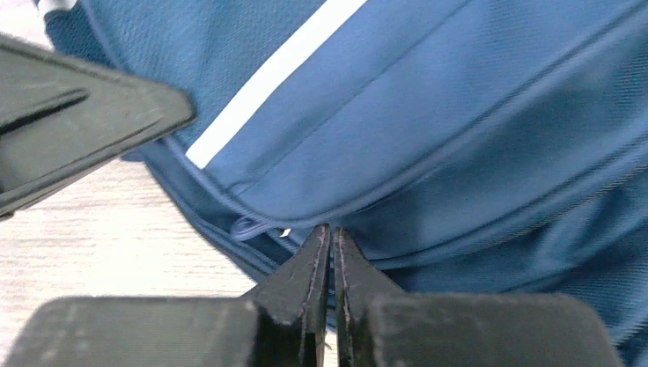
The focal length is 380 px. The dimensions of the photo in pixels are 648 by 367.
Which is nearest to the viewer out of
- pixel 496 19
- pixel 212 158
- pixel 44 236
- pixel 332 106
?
pixel 496 19

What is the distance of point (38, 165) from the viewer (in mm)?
132

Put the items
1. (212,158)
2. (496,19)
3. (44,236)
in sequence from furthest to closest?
(44,236)
(212,158)
(496,19)

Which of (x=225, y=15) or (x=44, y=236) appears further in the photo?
(x=44, y=236)

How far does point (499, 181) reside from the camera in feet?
0.417

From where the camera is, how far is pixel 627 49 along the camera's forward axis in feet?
0.339

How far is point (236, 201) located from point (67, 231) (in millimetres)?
228

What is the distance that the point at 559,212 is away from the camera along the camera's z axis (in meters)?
0.128

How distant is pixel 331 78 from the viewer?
12.9 cm

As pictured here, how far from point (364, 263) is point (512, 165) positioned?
62mm

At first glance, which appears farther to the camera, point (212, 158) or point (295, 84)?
point (212, 158)

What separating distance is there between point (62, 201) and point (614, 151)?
1.184 feet

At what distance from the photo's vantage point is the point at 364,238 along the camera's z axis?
5.91 inches

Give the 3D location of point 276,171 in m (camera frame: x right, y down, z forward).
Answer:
(-0.018, -0.005, 0.148)

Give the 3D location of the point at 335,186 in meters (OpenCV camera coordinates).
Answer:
(0.005, 0.001, 0.141)

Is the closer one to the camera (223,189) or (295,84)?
(295,84)

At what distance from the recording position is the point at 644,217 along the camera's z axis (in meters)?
0.120

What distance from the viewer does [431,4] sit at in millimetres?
114

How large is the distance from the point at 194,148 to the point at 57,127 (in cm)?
4.6

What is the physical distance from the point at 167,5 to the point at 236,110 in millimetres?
47

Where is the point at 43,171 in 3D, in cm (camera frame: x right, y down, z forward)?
(-9.6, -0.4, 13.3)

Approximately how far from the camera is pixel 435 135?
0.405ft

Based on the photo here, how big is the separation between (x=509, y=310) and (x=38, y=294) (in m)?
0.384
